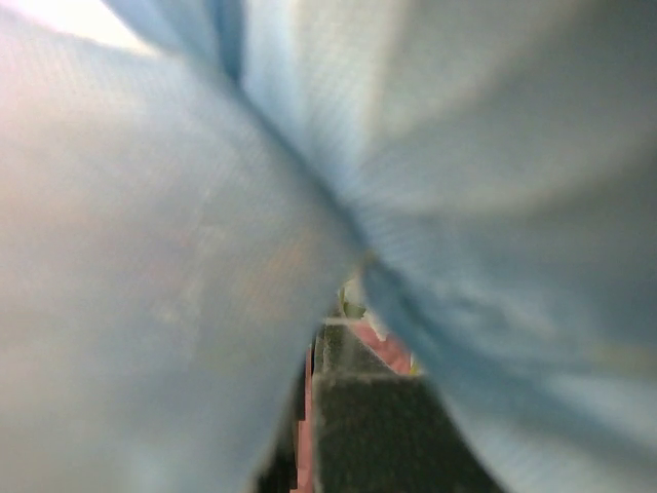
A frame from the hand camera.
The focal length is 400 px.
How far away does pixel (393, 457) sit from the point where this was shot?
(A) 9.1 cm
(B) 4.2 cm
(C) 2.9 cm
(D) 6.2 cm
=> (C) 2.9 cm
Determine whether pixel (454, 447) is positioned at a distance of less than 6 cm from the camera.
(A) No
(B) Yes
=> (B) Yes
Depth of pixel (421, 431) from the viewer?
(A) 3.0 cm
(B) 5.9 cm
=> (A) 3.0 cm
5 cm — is pixel (359, 397) closer than that to the camera?
(A) Yes
(B) No
=> (A) Yes
Tell me how far into the scene pixel (525, 475) sits, measured from the camera.
(A) 12.7 cm
(B) 2.8 cm
(C) 6.0 cm
=> (B) 2.8 cm
what's the real distance pixel (393, 457) to pixel (330, 400)
=> 1.0 cm
From the camera, how far is pixel (465, 437)?
=> 3.0 cm
